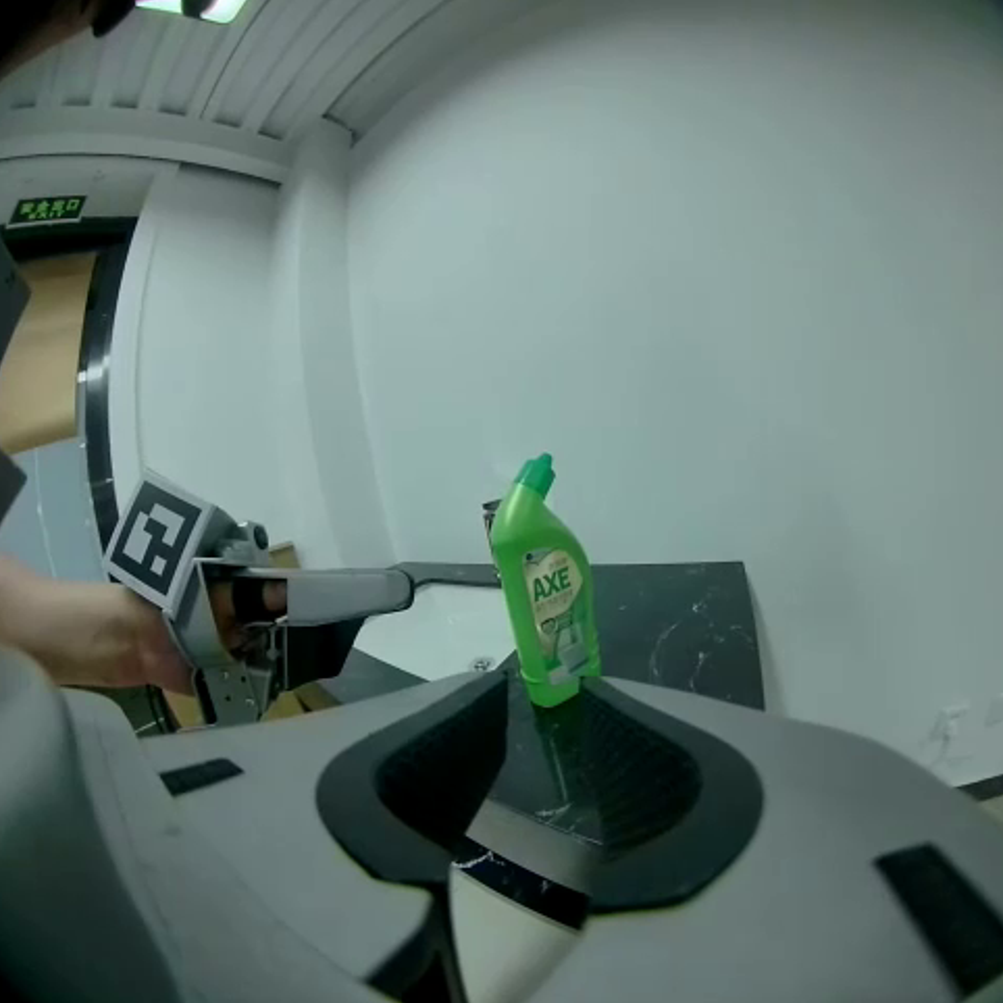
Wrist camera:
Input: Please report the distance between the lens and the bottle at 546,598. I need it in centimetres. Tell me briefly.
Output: The estimated depth of the bottle at 546,598 from the camera is 26.7 cm.
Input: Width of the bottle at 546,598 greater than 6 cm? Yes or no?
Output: Yes
